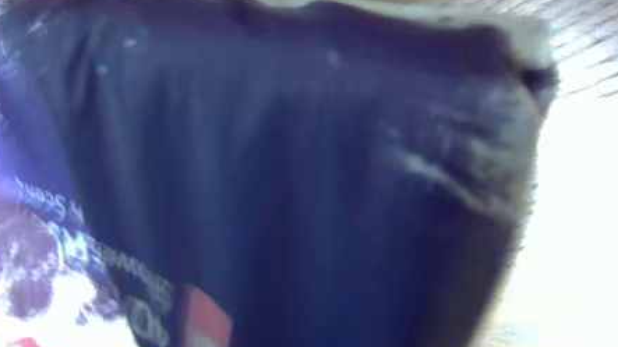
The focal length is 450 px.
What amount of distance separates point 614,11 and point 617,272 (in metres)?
0.09

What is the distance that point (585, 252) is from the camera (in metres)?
0.17

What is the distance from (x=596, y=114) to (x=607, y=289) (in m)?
0.07

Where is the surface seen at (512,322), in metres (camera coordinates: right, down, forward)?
(0.085, 0.063, 0.196)

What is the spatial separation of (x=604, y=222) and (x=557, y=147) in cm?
3.3

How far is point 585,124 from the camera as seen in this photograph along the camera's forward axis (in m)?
0.14

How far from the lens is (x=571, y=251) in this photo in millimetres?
167

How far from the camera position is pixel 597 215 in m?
0.16

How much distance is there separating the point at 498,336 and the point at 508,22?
0.14 m

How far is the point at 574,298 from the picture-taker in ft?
0.59

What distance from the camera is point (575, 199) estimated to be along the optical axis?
0.15m

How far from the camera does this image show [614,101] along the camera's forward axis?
5.26 inches

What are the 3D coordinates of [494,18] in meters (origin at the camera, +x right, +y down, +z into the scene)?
(0.050, -0.042, 0.129)

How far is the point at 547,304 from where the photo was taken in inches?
7.28

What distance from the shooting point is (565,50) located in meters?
0.13

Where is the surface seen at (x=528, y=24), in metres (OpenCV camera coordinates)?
(0.058, -0.040, 0.128)
